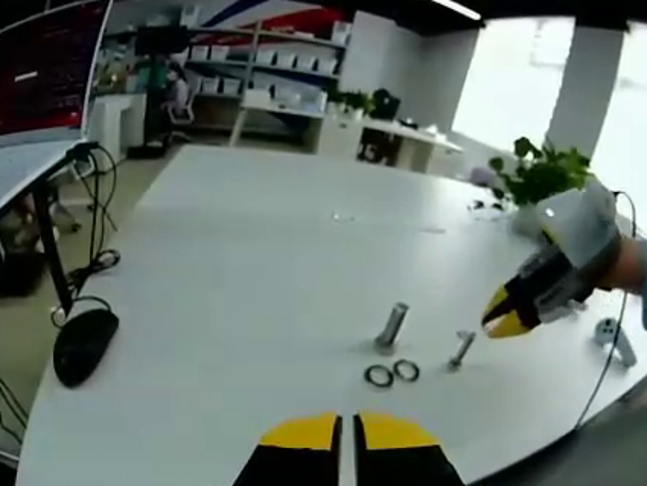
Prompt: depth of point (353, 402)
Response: Estimated at 307 mm.

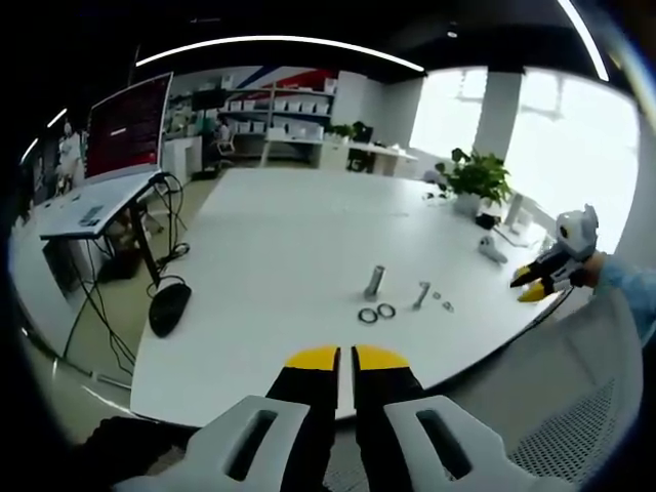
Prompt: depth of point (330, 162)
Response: Estimated at 3039 mm.

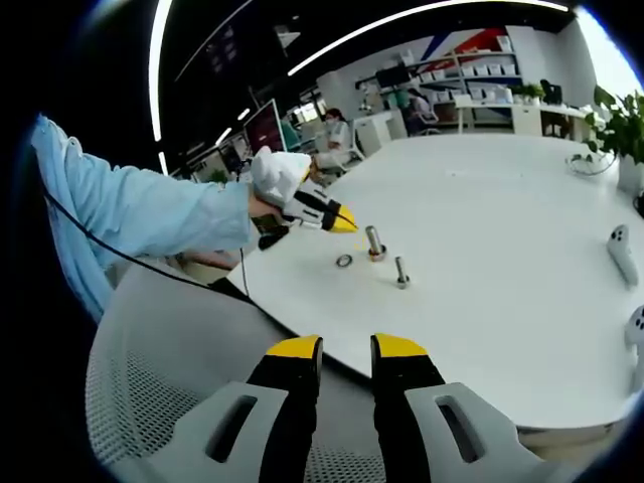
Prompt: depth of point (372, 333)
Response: Estimated at 281 mm.

